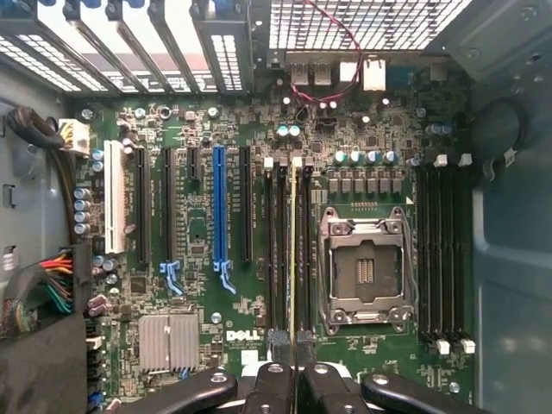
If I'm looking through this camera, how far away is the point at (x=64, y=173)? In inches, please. ~10.3 in
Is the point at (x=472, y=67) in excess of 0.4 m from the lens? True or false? false
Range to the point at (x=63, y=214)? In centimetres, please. ~26.6 cm
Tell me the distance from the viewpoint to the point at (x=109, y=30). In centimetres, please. ~17.8 cm
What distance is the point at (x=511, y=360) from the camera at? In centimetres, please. ~24.3 cm
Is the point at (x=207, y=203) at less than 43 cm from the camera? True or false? true
